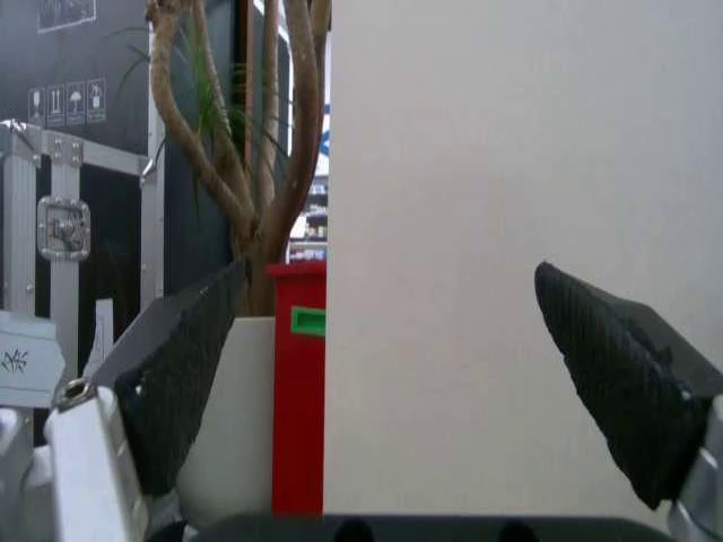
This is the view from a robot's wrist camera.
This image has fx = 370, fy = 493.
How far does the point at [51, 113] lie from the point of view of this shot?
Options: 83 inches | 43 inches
43 inches
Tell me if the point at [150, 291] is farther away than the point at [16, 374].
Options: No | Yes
Yes
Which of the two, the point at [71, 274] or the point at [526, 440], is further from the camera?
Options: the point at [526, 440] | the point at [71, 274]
the point at [71, 274]
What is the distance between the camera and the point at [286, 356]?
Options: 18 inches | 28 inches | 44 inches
28 inches
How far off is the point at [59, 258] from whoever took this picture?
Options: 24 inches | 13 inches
24 inches
